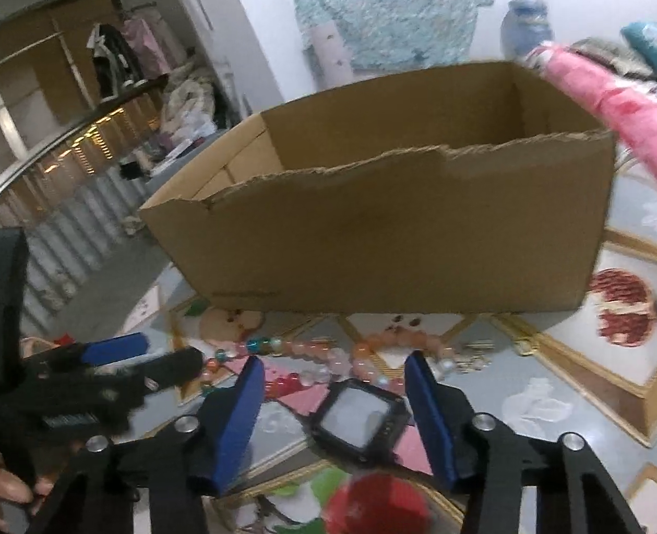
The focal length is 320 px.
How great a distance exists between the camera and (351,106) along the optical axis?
32.6 centimetres

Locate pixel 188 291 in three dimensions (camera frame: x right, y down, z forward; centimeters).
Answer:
(-15.1, 2.5, 32.3)

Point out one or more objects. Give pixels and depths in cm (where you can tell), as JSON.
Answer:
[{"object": "table", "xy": [597, 408]}, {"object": "watch", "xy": [360, 422], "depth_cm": 14.5}, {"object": "cardboard box", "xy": [389, 210], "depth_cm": 15.1}]

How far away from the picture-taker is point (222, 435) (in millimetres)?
71

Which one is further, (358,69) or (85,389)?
(358,69)

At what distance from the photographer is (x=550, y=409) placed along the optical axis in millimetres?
123

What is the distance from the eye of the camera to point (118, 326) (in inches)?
50.52

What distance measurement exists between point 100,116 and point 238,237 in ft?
9.114

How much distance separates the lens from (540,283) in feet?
0.499

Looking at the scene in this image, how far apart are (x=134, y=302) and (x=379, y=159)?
1.605 metres

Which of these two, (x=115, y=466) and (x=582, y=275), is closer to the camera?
(x=115, y=466)

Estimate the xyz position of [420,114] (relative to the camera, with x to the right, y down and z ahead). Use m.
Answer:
(0.098, -0.165, 0.308)

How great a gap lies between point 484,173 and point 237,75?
212.3cm

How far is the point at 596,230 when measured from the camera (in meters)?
0.117

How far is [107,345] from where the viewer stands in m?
0.200

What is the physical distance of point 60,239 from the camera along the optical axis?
1.770 m

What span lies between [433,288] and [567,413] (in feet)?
0.351

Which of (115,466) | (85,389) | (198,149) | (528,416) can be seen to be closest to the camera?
(115,466)
